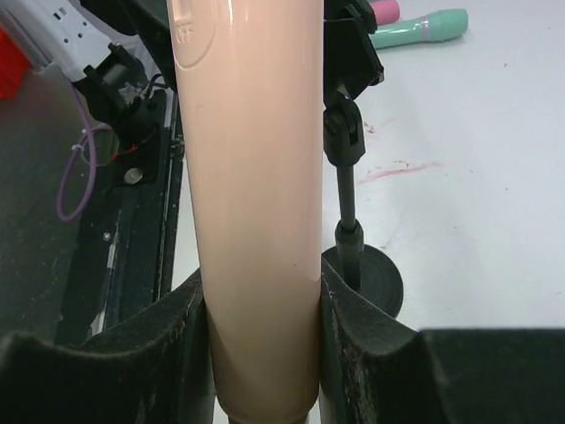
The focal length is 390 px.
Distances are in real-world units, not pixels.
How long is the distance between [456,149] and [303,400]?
0.489 meters

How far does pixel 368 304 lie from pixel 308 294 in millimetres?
15

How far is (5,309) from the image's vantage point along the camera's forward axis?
20.00 inches

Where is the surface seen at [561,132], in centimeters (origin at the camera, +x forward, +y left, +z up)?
(50.3, -36.7, 10.4)

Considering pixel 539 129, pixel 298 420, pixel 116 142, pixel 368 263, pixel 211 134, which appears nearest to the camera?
pixel 211 134

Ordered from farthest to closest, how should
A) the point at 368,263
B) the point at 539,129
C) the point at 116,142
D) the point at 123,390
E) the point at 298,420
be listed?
the point at 116,142 > the point at 539,129 > the point at 368,263 > the point at 298,420 > the point at 123,390

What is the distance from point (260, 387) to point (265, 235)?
1.69 inches

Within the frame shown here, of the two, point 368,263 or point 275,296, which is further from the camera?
point 368,263

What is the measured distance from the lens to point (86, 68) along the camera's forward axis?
1.605ft

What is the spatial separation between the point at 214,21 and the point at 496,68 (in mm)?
633

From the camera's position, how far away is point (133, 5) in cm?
21.1

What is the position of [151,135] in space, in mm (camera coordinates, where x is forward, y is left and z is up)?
(618, 208, 121)

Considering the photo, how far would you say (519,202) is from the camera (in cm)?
46.4

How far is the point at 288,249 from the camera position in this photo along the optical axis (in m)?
0.091

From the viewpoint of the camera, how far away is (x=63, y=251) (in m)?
0.540

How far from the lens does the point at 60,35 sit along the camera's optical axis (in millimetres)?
466

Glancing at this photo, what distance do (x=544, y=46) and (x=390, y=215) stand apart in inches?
15.13

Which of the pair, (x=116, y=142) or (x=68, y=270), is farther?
(x=116, y=142)

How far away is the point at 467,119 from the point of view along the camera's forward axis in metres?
0.541

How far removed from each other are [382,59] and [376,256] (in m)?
0.356

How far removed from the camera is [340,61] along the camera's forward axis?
0.565 feet

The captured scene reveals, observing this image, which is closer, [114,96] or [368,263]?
[368,263]

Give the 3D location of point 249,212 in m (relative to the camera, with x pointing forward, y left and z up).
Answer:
(0.086, 0.007, 0.000)
